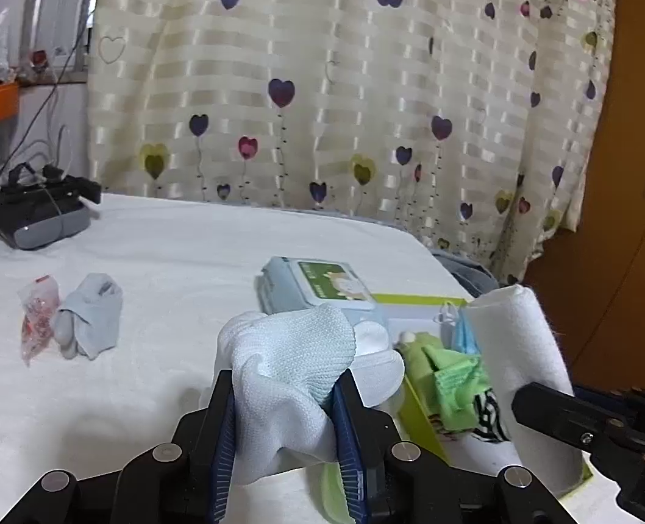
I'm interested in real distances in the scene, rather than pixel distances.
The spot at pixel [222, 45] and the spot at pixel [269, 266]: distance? 50.1 cm.
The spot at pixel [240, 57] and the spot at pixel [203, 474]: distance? 76.0 cm.
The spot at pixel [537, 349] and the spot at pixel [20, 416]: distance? 32.9 cm.
